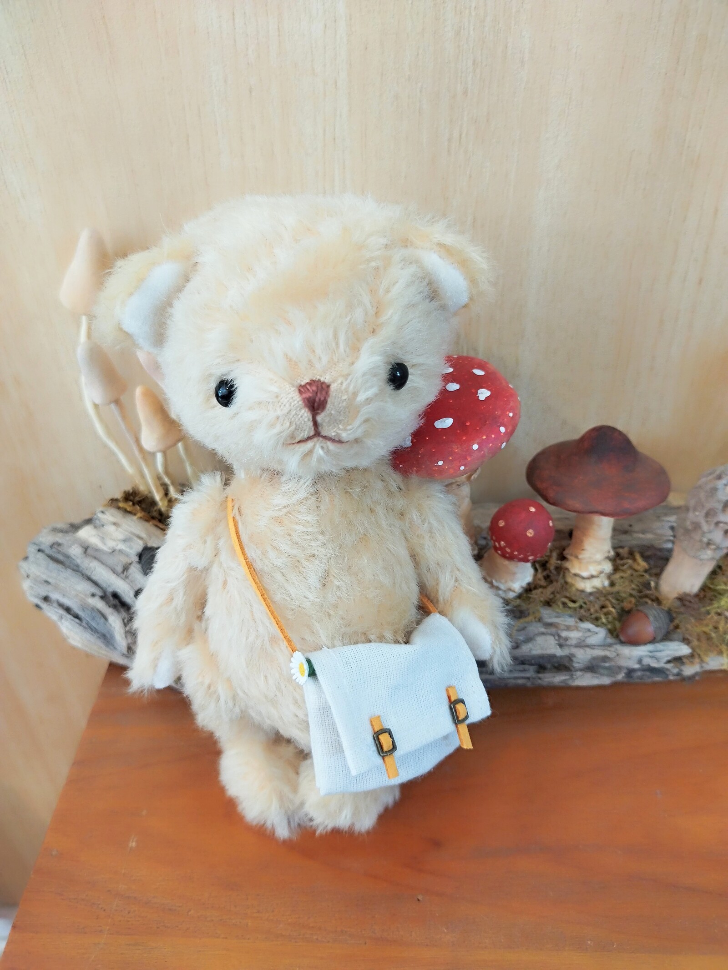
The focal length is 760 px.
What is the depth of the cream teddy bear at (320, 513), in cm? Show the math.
Edges: (284, 194), (320, 828)
Actual span ≈ 21.2 cm
Span in pixels = sqrt((320 - 284)^2 + (828 - 194)^2) = 635 px
Distance from the camera = focal length * actual span / span in pixels = 760 * 21.2 / 635 = 25.4 cm
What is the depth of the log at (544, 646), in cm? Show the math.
Edges: (60, 633), (681, 637)
Actual span ≈ 28.8 cm
Span in pixels = sqrt((681 - 60)^2 + (637 - 633)^2) = 621 px
Distance from the camera = focal length * actual span / span in pixels = 760 * 28.8 / 621 = 35.2 cm
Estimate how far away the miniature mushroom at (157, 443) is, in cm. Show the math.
Edges: (140, 386), (175, 497)
Actual span ≈ 5.2 cm
Span in pixels = sqrt((175 - 140)^2 + (497 - 386)^2) = 116 px
Distance from the camera = focal length * actual span / span in pixels = 760 * 5.2 / 116 = 34.1 cm
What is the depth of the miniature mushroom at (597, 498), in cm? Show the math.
Edges: (552, 444), (607, 585)
Actual span ≈ 6.6 cm
Span in pixels = sqrt((607 - 552)^2 + (585 - 444)^2) = 151 px
Distance from the camera = focal length * actual span / span in pixels = 760 * 6.6 / 151 = 33.2 cm
